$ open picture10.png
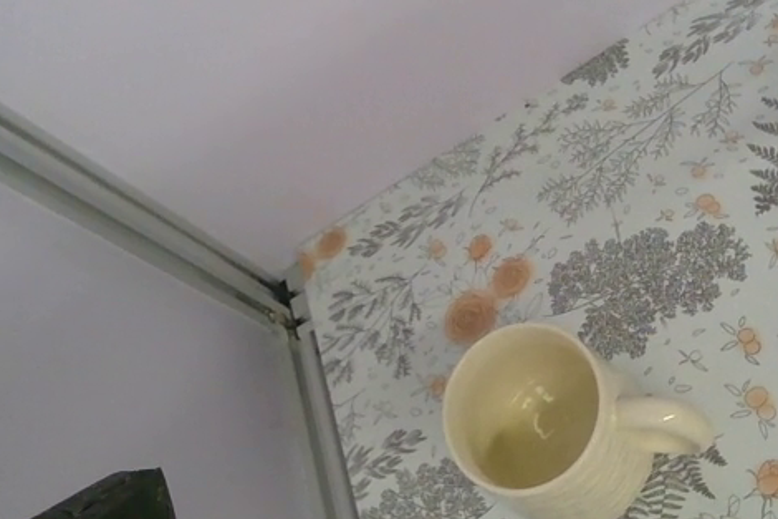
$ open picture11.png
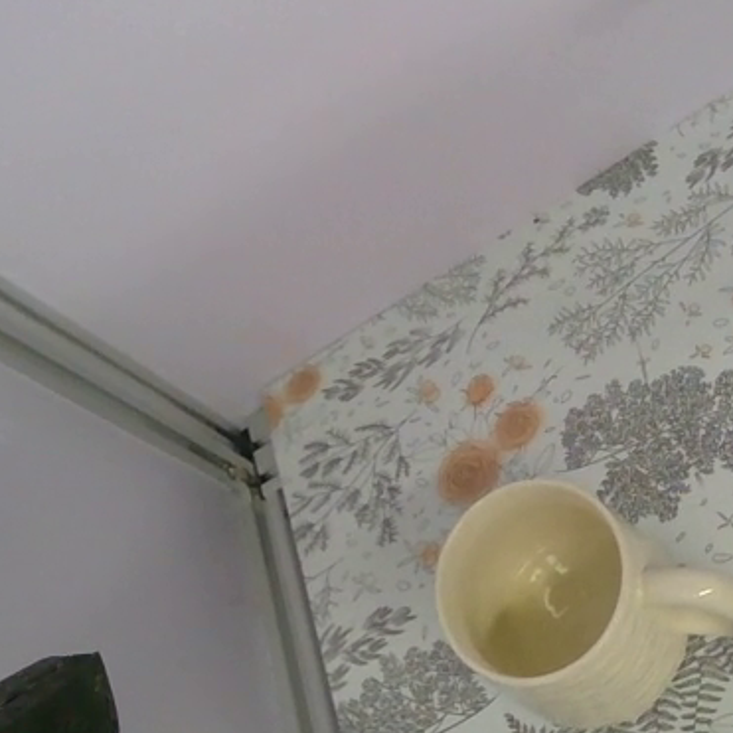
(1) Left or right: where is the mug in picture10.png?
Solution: Right
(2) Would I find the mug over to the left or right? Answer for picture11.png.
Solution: Right
